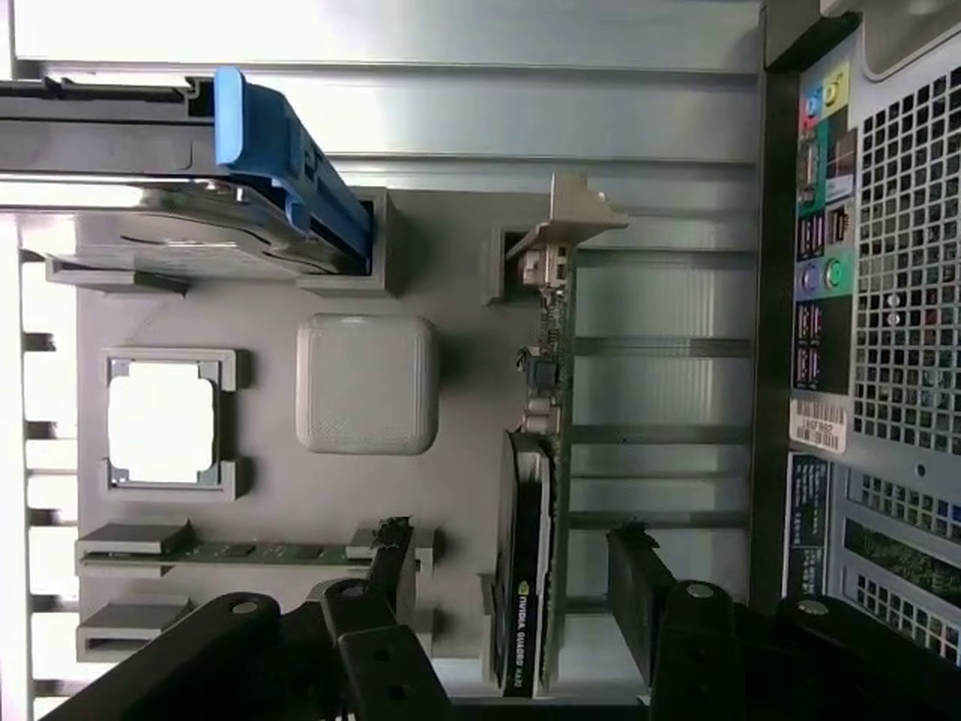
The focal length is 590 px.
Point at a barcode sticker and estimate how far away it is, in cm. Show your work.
Position in the image: (819, 424)
Endpoints: (818, 401), (818, 446)
Size in the image = 446 - 401 = 45 px
Actual size ≈ 1.8 cm
Distance from the camera = focal length * actual size / size in the image = 590 * 1.8 / 45 = 23.6 cm
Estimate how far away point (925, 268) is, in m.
0.178
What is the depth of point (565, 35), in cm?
25.8
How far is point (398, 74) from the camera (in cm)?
26.0
